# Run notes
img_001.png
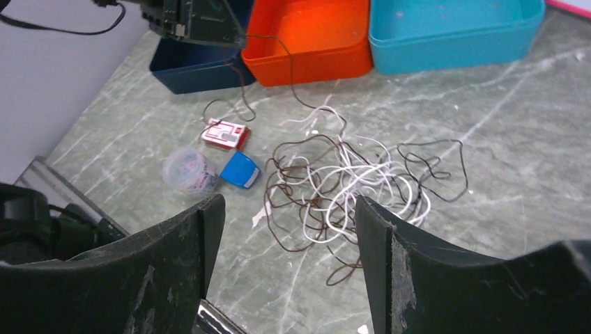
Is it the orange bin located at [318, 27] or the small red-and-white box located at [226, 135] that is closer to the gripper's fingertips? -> The small red-and-white box.
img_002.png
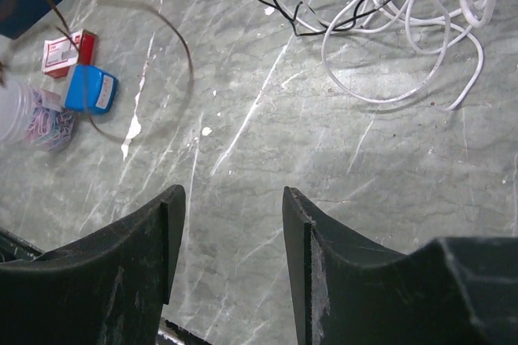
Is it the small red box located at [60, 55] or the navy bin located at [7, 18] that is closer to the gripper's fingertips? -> The small red box.
